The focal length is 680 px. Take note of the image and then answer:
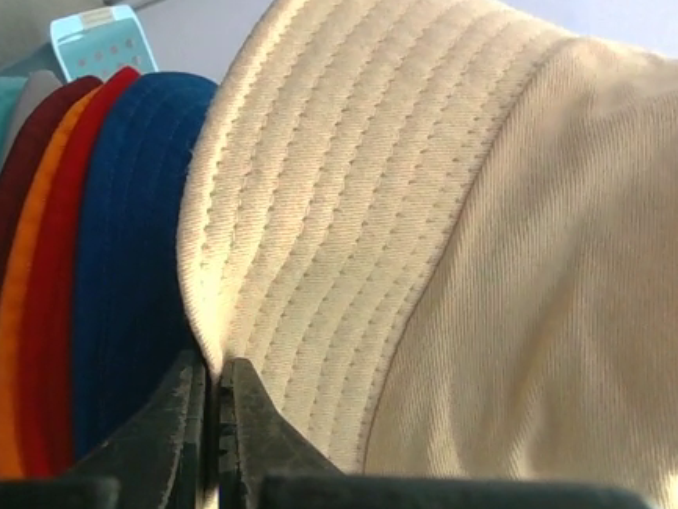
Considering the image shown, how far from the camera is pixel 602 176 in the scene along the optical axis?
16.5cm

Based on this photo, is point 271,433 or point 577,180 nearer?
point 271,433

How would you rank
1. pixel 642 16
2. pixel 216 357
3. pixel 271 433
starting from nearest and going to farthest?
pixel 271 433
pixel 216 357
pixel 642 16

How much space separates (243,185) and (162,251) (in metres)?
0.042

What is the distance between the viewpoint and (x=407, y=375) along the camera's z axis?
6.09 inches

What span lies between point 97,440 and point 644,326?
0.126m

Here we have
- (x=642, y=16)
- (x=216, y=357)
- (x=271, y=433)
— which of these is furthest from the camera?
(x=642, y=16)

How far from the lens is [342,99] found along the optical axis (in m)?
0.151

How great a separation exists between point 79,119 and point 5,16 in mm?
400

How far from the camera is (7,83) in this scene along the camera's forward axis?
0.199m

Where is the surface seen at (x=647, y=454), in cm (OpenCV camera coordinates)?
(6.5, 4.3, 15.7)

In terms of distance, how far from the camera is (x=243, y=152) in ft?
0.460

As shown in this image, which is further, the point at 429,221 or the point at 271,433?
the point at 429,221

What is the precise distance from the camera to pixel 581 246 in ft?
0.539

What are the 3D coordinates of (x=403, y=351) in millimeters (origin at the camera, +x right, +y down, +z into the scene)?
(14, 22, 154)

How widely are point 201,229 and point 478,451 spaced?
0.264 feet

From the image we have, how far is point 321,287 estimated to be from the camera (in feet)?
0.491

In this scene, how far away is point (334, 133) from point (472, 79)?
0.113 feet

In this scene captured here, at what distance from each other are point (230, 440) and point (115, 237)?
0.296 ft

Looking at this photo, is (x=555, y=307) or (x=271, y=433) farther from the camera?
(x=555, y=307)

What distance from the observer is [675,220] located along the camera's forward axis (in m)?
0.162

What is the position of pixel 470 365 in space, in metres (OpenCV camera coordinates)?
(0.029, 0.025, 0.159)

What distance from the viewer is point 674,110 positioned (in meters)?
0.167
